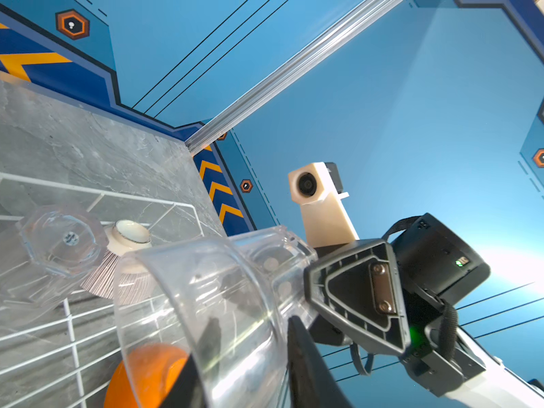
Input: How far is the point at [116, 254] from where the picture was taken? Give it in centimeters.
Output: 26.4 centimeters
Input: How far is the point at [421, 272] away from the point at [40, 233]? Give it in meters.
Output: 0.331 meters
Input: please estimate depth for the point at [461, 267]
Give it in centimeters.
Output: 21.3 centimeters
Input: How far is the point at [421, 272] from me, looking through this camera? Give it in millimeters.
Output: 222 millimeters
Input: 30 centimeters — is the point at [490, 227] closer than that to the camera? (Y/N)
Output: N
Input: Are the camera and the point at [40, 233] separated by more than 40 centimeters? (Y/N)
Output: N
